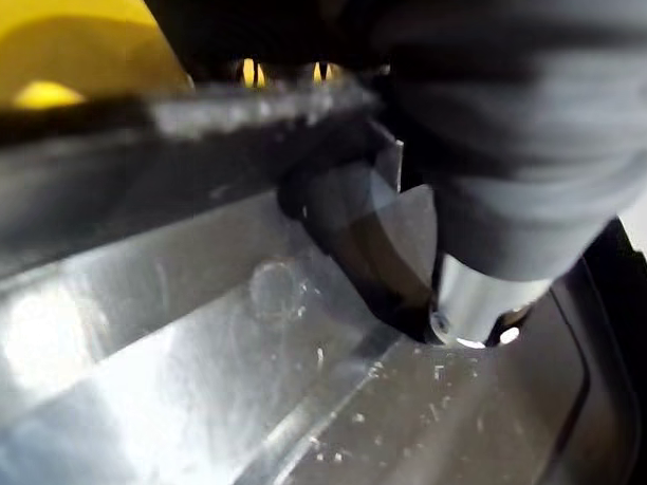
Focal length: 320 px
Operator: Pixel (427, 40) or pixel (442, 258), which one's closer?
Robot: Pixel (427, 40).
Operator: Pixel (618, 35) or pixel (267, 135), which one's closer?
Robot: Pixel (618, 35).
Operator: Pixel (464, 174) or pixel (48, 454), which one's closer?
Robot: Pixel (464, 174).
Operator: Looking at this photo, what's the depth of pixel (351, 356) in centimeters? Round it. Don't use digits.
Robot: Fourteen centimetres.
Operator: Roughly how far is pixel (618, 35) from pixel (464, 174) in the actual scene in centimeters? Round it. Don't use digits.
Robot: Three centimetres.
